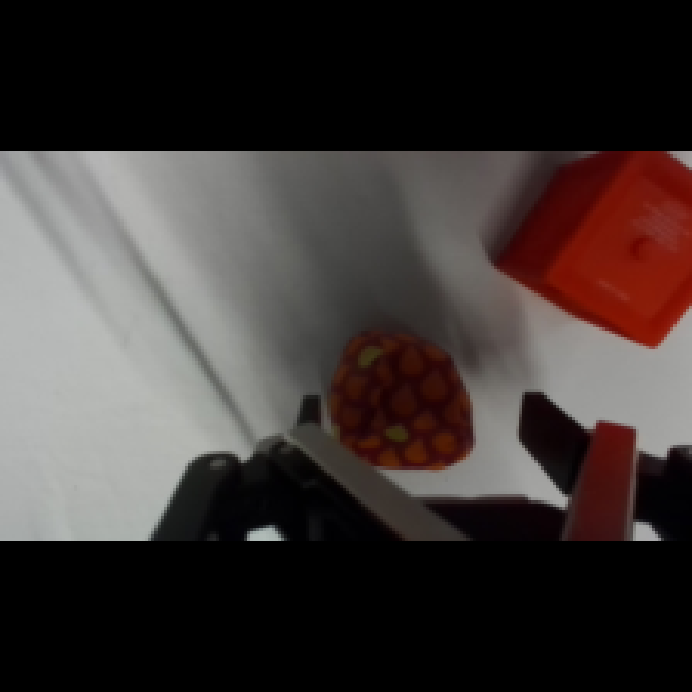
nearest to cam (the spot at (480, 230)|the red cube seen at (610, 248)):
The red cube seen at (610, 248)
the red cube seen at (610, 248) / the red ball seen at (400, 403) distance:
3.9 inches
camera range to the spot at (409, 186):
6.9 inches
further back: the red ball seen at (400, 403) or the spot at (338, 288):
The spot at (338, 288)
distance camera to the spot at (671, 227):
5.4 inches
